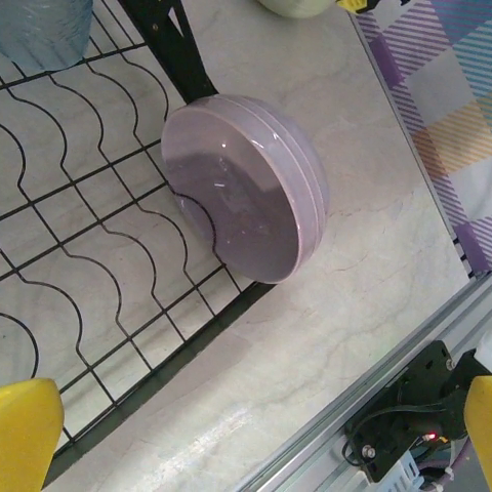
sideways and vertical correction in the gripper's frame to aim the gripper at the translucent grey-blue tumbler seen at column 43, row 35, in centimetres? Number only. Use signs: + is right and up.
[-16.6, 8.4]
